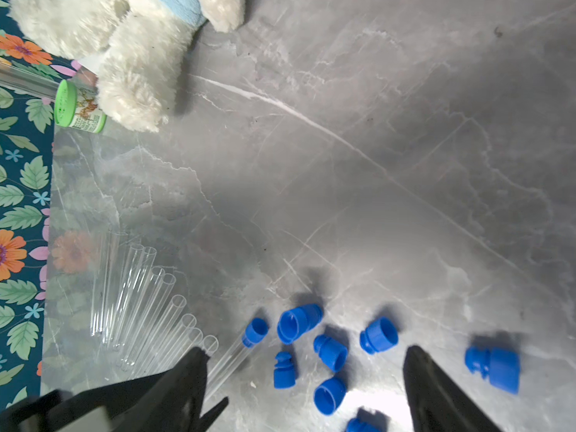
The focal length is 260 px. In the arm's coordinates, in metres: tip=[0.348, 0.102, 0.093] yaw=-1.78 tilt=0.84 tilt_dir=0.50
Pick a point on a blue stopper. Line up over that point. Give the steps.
Blue stopper: pixel (379, 337)
Where the gripper would land: (371, 320)
Error right in the picture ≈ 0.006 m
Error up in the picture ≈ -0.007 m
Picture right, in the arm's axes = (cos(yaw), sin(yaw)) = (cos(-1.78), sin(-1.78)) = (-0.208, -0.978)
Picture up, in the arm's axes = (-sin(yaw), cos(yaw)) = (0.978, -0.208)
Move = error right × picture right + error up × picture up = 0.006 × (-0.208, -0.978) + (-0.007) × (0.978, -0.208) = (-0.008, -0.004) m
New position = tip + move = (0.348, 0.102) + (-0.008, -0.004) = (0.340, 0.098) m
Distance to move = √((-0.008)² + (-0.004)²) = 0.009 m
Lined up before moving (within 0.02 m)? 0.009 < 0.02, so yes
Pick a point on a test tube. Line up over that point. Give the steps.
Test tube: pixel (163, 280)
Where the gripper would land: (371, 320)
Error right in the picture ≈ -0.252 m
Error up in the picture ≈ 0.004 m
Picture right, in the arm's axes = (cos(yaw), sin(yaw)) = (cos(-1.78), sin(-1.78)) = (-0.208, -0.978)
Picture up, in the arm's axes = (-sin(yaw), cos(yaw)) = (0.978, -0.208)
Move = error right × picture right + error up × picture up = -0.252 × (-0.208, -0.978) + 0.004 × (0.978, -0.208) = (0.056, 0.246) m
New position = tip + move = (0.348, 0.102) + (0.056, 0.246) = (0.404, 0.348) m
Distance to move = √(0.056² + 0.246²) = 0.252 m
Lined up before moving (within 0.02 m)? 0.252 ≥ 0.02, so no
